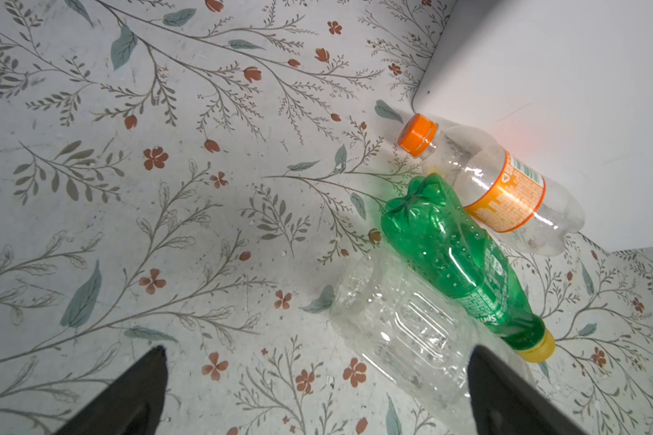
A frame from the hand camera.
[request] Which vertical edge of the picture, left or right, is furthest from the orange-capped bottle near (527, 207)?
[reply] left
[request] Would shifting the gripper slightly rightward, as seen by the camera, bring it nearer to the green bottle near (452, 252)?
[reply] yes
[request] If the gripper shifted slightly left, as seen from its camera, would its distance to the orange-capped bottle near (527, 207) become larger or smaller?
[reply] larger
